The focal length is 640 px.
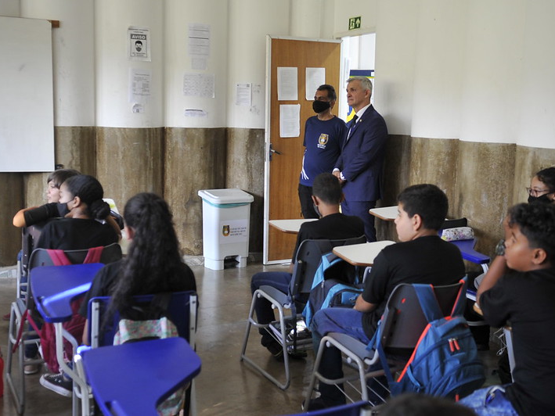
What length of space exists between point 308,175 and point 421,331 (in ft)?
11.4

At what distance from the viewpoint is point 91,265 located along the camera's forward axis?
2.93m

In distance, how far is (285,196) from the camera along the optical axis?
6.50m

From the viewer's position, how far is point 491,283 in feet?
8.11

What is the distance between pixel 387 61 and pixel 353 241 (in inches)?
111

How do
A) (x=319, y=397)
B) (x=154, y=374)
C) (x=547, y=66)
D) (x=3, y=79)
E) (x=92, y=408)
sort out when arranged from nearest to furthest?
(x=154, y=374) < (x=92, y=408) < (x=319, y=397) < (x=547, y=66) < (x=3, y=79)

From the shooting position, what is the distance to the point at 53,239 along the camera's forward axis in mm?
3199

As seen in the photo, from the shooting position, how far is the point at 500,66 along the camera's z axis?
15.2 ft

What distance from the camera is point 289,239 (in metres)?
6.54

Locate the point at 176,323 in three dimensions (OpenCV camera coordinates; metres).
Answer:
(-0.38, 0.44, 2.42)

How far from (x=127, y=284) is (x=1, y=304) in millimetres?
3147

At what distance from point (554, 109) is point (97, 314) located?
329 cm

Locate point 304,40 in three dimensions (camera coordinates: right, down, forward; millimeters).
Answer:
(270, -1653, 6297)

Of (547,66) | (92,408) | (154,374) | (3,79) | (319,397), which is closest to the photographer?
(154,374)

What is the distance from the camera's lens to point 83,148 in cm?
603

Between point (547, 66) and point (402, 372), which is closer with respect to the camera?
point (402, 372)

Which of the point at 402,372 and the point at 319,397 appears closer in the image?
the point at 402,372

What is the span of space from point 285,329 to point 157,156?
10.7ft

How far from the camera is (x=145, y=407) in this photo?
5.38 feet

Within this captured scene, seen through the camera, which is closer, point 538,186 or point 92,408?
point 92,408

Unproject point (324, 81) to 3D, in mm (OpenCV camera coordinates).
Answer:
(477, -1282, 6485)

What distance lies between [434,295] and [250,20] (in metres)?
4.48

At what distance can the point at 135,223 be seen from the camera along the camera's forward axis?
2.47 metres
